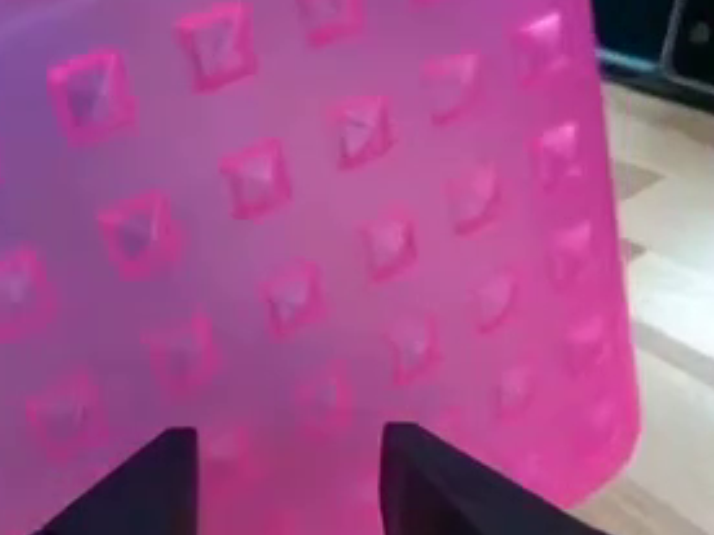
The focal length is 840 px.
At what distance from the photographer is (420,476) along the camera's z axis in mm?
90

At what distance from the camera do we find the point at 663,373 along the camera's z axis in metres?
0.263

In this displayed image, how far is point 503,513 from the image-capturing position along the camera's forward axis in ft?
0.263

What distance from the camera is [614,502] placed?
225 mm

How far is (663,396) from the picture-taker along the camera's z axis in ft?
0.840

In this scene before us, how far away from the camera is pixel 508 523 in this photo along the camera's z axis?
0.254 ft

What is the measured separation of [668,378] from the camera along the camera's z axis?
26.2 centimetres
